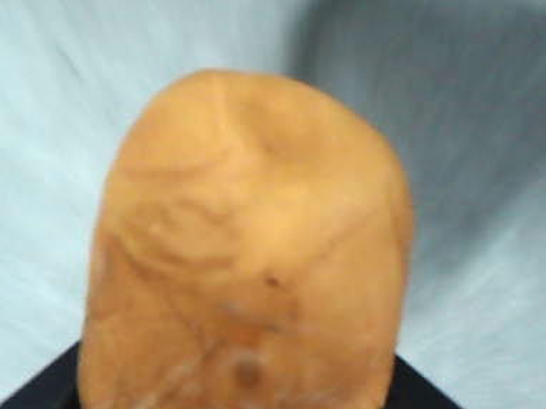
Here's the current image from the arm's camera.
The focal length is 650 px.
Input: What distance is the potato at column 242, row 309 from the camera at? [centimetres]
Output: 8.7cm.
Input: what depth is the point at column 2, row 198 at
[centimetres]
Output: 19.6cm.
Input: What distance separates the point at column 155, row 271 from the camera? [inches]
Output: 3.5in.
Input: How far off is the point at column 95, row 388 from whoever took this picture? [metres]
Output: 0.090m.
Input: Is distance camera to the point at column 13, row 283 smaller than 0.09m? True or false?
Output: False.
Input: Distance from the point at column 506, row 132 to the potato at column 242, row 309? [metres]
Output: 0.104m.
